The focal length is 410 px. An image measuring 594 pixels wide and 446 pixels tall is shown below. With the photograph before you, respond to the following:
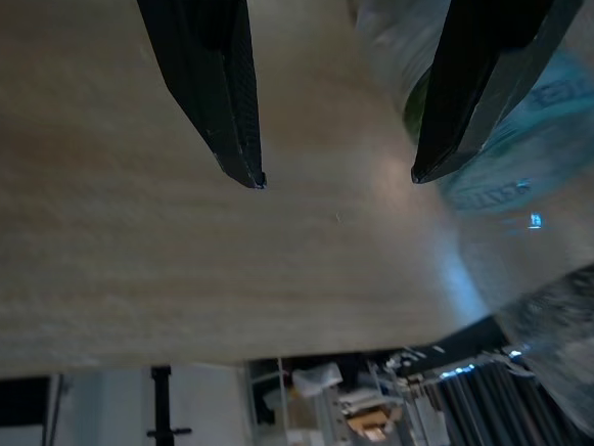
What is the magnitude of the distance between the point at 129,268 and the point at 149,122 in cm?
15.9

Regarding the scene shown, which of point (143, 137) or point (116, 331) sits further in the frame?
point (116, 331)

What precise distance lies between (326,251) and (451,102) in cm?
28.1

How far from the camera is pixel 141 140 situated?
204 mm

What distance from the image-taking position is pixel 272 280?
15.48 inches

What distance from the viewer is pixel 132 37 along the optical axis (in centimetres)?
15.7

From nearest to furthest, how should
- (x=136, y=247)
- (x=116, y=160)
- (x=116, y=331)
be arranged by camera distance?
(x=116, y=160)
(x=136, y=247)
(x=116, y=331)

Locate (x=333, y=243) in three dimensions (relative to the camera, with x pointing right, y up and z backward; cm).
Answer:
(3.2, -1.8, -34.7)

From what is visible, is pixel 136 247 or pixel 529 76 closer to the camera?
pixel 529 76

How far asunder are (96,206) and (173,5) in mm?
207

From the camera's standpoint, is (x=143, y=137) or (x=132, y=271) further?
(x=132, y=271)

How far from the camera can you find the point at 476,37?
6.9cm

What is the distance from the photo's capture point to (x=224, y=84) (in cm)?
7.0

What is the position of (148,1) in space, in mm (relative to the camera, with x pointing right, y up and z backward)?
(-23, 34, -63)

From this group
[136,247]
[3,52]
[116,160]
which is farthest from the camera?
[136,247]

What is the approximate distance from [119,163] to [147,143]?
2.1 cm

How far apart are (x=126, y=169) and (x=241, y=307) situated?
256 millimetres

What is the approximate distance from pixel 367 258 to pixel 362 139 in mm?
177

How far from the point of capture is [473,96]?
0.234 ft

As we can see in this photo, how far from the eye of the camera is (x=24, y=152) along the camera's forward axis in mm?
197

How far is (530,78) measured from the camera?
6.9 centimetres

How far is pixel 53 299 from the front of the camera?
1.111 ft

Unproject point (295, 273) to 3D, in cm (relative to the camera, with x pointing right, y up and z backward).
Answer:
(0.0, -4.9, -38.8)
